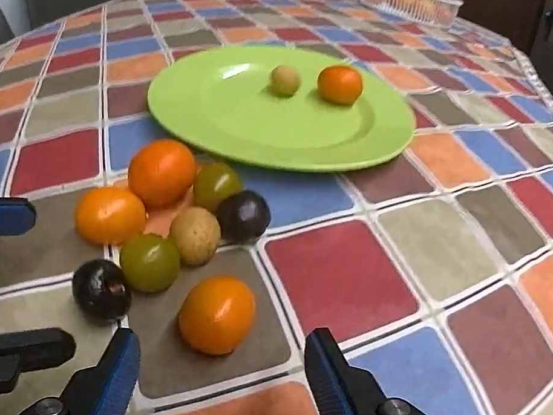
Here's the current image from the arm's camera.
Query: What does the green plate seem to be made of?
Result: Probably plastic
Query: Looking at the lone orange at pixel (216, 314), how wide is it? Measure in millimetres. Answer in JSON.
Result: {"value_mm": 29}
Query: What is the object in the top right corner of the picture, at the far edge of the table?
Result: It looks like a pale basket or container, only partly in view.
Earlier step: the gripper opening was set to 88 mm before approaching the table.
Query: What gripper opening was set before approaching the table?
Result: 88 mm
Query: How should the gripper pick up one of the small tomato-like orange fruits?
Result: Gently, without squeezing hard
